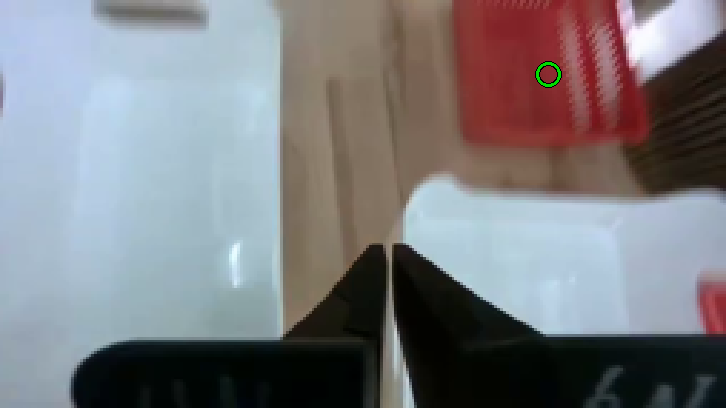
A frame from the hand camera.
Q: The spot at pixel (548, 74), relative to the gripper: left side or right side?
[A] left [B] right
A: [B]
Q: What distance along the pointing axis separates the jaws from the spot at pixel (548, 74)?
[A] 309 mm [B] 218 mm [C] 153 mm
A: [B]
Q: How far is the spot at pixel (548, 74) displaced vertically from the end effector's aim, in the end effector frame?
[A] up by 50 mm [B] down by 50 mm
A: [A]
